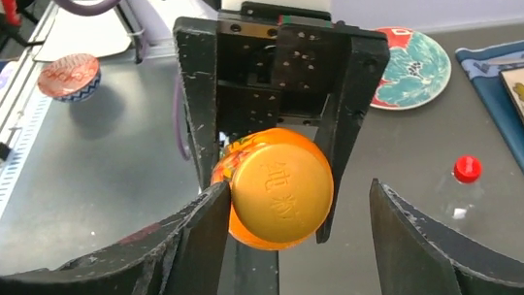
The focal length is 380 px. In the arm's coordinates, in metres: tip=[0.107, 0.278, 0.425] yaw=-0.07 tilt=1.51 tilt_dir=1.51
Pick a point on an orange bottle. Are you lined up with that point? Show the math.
Orange bottle: pixel (277, 171)
Where the gripper would land if lowered straight down: (300, 189)
Offset right in the picture ≈ -0.008 m
Offset up in the picture ≈ 0.002 m
Picture right, in the arm's axes = (cos(yaw), sin(yaw)) = (cos(-0.07), sin(-0.07)) = (0.998, -0.070)
Picture up, in the arm's axes = (-sin(yaw), cos(yaw)) = (0.070, 0.998)
Move = offset right × picture right + offset up × picture up = -0.008 × (0.998, -0.070) + 0.002 × (0.070, 0.998) = (-0.008, 0.003) m
New position = tip + move = (0.107, 0.278) + (-0.008, 0.003) = (0.099, 0.281) m
Distance to move = √((-0.008)² + 0.003²) = 0.009 m
Lined up (within 0.02 m)? 0.009 < 0.02, so yes
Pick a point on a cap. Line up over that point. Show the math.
Cap: pixel (469, 169)
Where the gripper would land if lowered straight down: (300, 189)
Offset right in the picture ≈ 0.173 m
Offset up in the picture ≈ 0.157 m
Picture right, in the arm's axes = (cos(yaw), sin(yaw)) = (cos(-0.07), sin(-0.07)) = (0.998, -0.070)
Picture up, in the arm's axes = (-sin(yaw), cos(yaw)) = (0.070, 0.998)
Move = offset right × picture right + offset up × picture up = 0.173 × (0.998, -0.070) + 0.157 × (0.070, 0.998) = (0.184, 0.145) m
New position = tip + move = (0.107, 0.278) + (0.184, 0.145) = (0.291, 0.423) m
Distance to move = √(0.184² + 0.145²) = 0.234 m
Lined up before the move (within 0.02 m)? 0.234 ≥ 0.02, so no
